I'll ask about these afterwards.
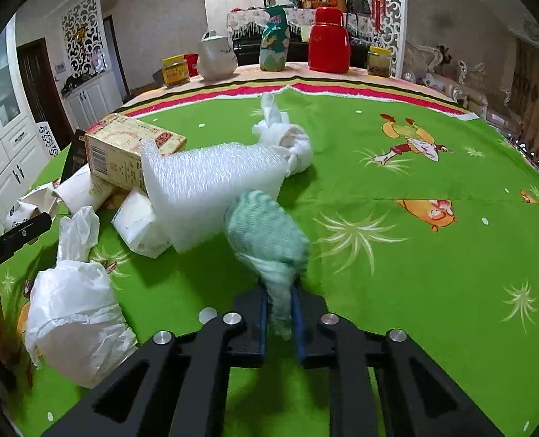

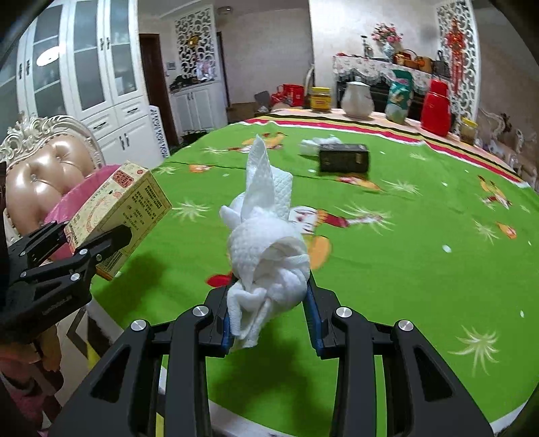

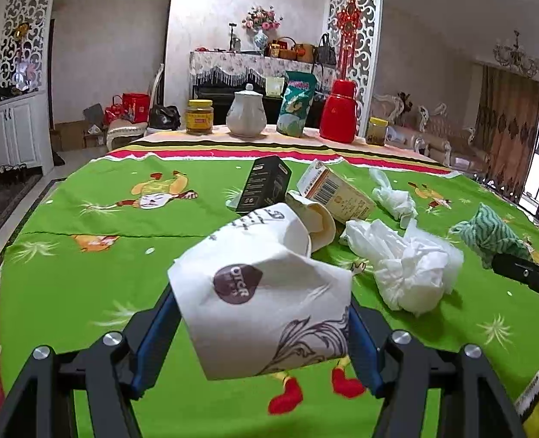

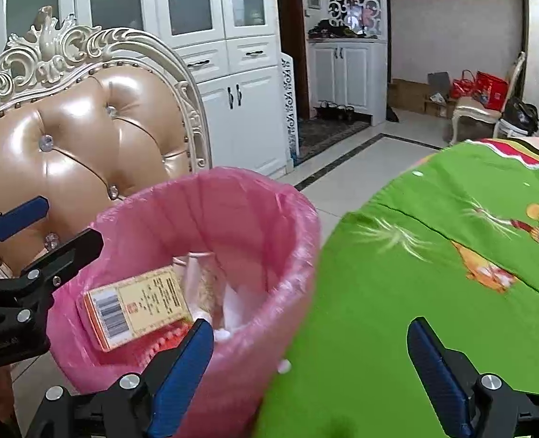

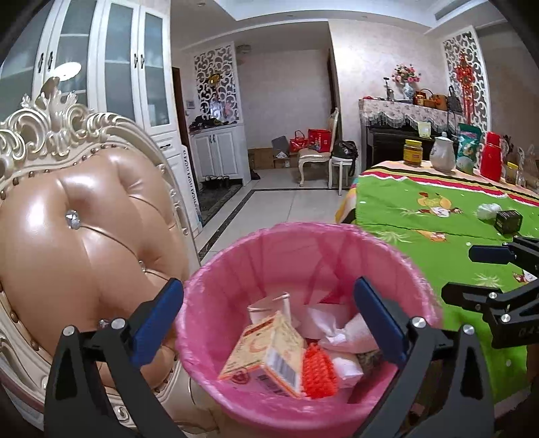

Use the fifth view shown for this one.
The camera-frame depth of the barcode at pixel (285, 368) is 6 inches.
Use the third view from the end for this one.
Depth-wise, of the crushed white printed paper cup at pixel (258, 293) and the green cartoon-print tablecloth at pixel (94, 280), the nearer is the crushed white printed paper cup.
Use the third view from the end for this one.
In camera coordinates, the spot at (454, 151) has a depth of 140 inches.
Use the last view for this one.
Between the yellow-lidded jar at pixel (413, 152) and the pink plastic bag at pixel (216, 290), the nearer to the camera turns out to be the pink plastic bag.
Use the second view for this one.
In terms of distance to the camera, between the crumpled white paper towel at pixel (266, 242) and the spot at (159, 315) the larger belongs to the spot at (159, 315).
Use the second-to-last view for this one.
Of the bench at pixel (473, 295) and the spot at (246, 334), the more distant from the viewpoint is the bench at pixel (473, 295).
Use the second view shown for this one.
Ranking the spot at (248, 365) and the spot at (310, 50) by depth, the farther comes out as the spot at (310, 50).
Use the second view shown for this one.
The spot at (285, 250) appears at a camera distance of 4 inches.
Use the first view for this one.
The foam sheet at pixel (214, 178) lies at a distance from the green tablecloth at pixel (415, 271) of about 6 inches.
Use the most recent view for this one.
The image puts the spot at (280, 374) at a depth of 5 inches.
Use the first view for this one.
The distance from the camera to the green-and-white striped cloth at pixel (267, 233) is 4 inches.
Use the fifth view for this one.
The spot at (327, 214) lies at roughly 82 inches from the camera.
